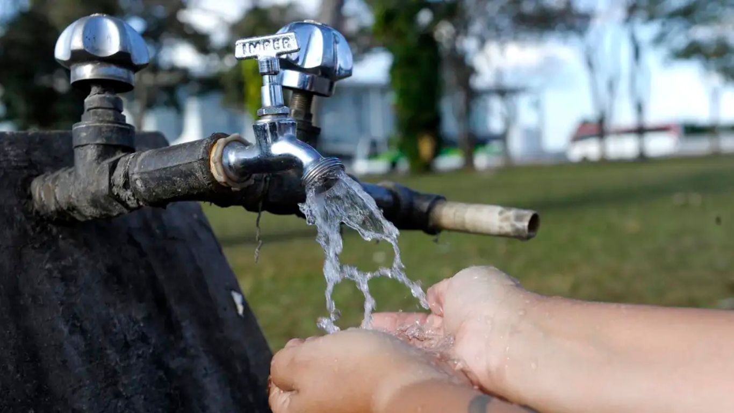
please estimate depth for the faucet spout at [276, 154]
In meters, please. 0.764 meters
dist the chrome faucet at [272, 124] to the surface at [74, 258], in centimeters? 21.8 centimeters
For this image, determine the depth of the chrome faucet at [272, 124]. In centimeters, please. 76.5 centimeters
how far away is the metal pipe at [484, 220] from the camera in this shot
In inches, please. 38.6 inches
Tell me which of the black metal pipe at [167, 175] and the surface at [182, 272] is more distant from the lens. the surface at [182, 272]
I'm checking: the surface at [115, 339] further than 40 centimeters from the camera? yes
